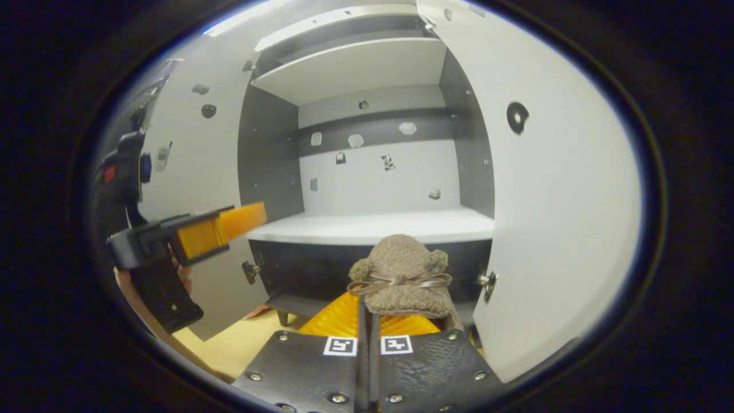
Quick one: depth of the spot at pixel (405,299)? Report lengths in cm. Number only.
10
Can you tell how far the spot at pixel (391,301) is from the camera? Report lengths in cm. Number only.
10
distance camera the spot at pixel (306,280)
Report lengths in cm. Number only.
44
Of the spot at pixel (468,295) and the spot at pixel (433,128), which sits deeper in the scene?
spot at pixel (433,128)
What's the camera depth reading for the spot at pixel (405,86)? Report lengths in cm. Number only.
44
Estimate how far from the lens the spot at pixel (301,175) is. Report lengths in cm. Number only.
57
